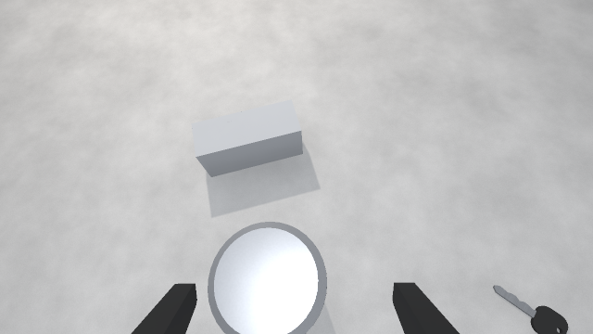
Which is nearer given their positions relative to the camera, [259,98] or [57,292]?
[57,292]

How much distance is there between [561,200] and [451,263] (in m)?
0.123

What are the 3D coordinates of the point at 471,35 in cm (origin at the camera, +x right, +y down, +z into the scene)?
(21.5, -16.1, 36.5)

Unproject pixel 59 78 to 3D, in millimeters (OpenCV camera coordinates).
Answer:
(-293, -110, 367)

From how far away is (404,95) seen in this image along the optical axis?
0.331 metres

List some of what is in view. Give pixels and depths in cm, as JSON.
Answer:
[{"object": "key", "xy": [539, 315], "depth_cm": 23.0}, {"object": "can", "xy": [267, 281], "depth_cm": 12.7}]

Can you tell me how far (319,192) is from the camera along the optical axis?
0.938 feet

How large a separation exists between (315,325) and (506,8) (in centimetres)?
44.1

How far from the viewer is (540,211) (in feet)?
0.879

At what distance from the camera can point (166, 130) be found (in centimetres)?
32.6

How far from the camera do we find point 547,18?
37.1 cm

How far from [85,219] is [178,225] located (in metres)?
0.093

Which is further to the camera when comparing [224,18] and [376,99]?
[224,18]

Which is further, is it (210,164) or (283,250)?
(210,164)

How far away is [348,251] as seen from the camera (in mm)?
261

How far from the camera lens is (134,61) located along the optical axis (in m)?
0.373

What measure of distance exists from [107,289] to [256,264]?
20.3cm

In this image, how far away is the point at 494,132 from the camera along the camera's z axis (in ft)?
1.001
